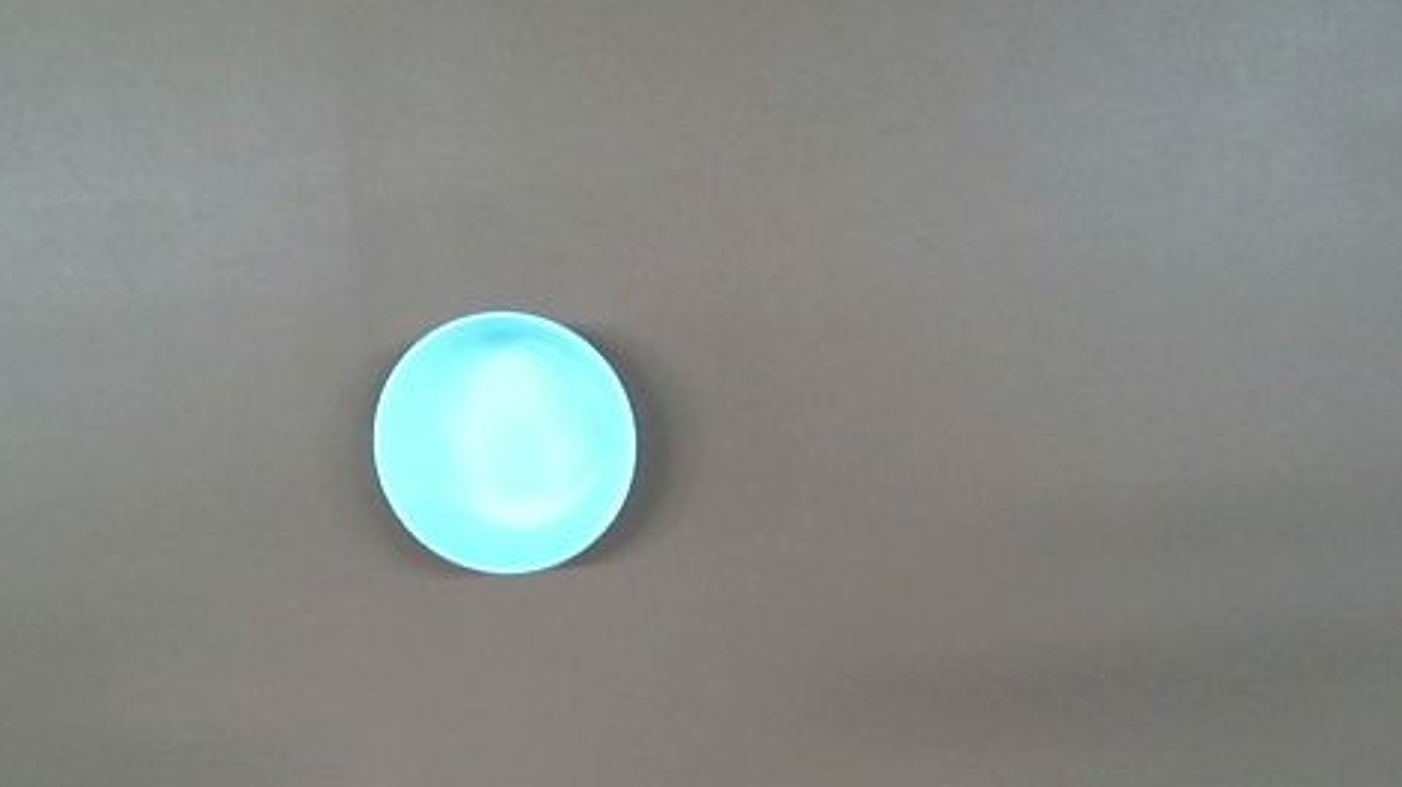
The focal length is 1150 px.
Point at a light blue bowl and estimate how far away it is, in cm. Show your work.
Position in the image: (506, 426)
Edge pixels: (375, 442), (634, 442)
Size in the image = 634 - 375 = 259 px
Actual size ~ 12.2 cm
Distance = focal length * actual size / size in the image = 1150 * 12.2 / 259 = 54.2 cm
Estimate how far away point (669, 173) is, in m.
0.538
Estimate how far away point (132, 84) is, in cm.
53.2
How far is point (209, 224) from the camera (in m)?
0.545
